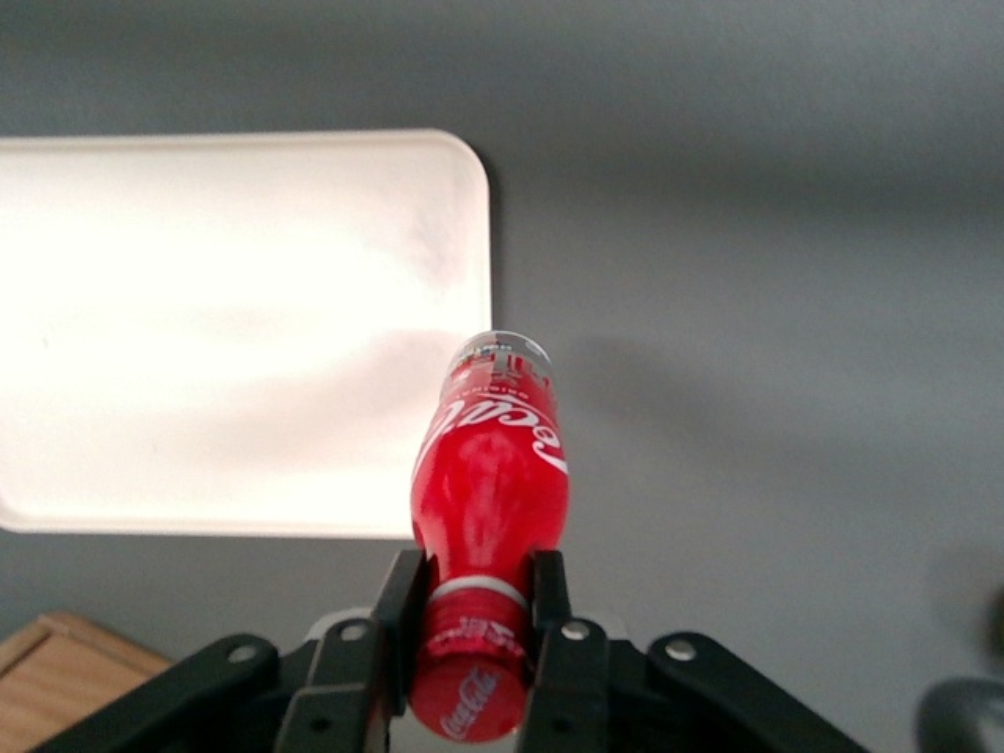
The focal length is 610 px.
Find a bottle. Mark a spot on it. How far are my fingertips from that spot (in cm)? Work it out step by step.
Where the fingertips would meet: pixel (471, 584), depth ≈ 15.5 cm
Bottle: pixel (490, 485), depth ≈ 16.9 cm
Ahead = object depth − fingertip depth = 16.9 − 15.5 = 1.4 cm
Right of the fingertips ≈ 0.4 cm
Down from the fingertips ≈ -2.3 cm
Distance = √(ahead² + right² + down²) = √(1.4² + 0.4² + (-2.3)²) = 2.7 cm
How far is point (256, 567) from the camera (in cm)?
45.0
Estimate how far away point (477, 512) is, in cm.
16.2
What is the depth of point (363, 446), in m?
0.42
